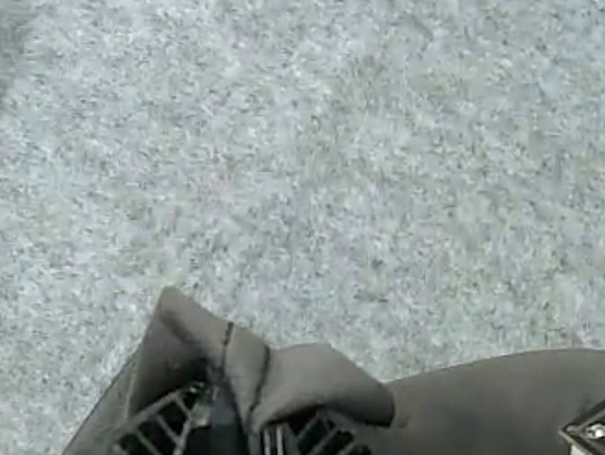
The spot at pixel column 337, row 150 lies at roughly 32.4 centimeters from the camera.
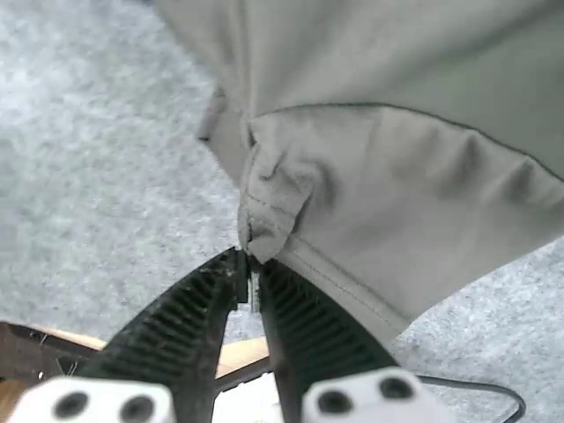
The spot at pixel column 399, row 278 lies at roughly 17.1 centimeters from the camera.
